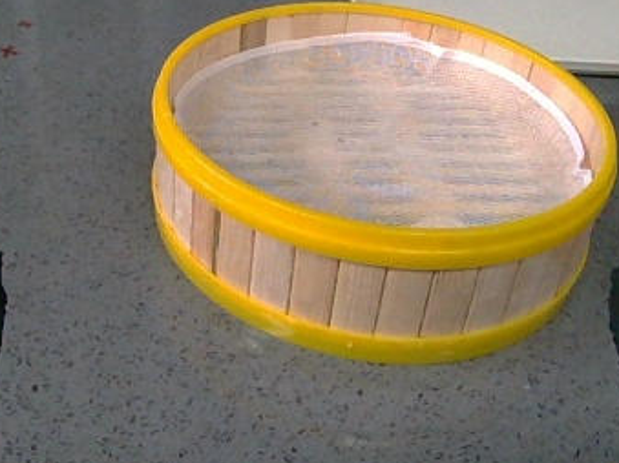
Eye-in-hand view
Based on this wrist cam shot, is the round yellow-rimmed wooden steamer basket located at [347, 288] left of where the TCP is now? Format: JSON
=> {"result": false}
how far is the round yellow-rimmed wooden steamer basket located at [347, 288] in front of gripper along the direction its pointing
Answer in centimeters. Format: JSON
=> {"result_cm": 13.6}
